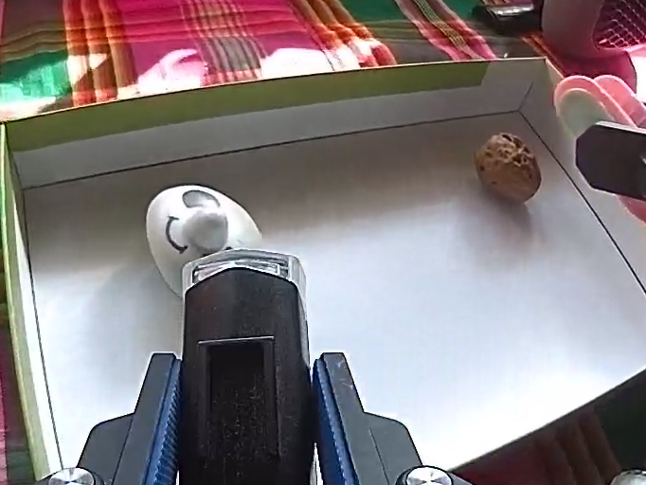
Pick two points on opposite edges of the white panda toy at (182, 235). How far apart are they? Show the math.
Real span ≈ 3.3 cm
Edges: (151, 256), (236, 202)
Span in the image = sqrt((236 - 151)^2 + (256 - 202)^2) = 101 px
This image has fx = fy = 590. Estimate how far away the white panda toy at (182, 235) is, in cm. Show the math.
Depth = focal length * real span / span in the image = 590 * 3.3 / 101 = 19.3 cm
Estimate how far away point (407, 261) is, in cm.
20.8
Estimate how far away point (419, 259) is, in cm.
20.9
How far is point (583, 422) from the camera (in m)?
0.172
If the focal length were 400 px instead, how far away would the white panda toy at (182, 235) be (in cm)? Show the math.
Depth = focal length * real span / span in the image = 400 * 3.3 / 101 = 13.1 cm
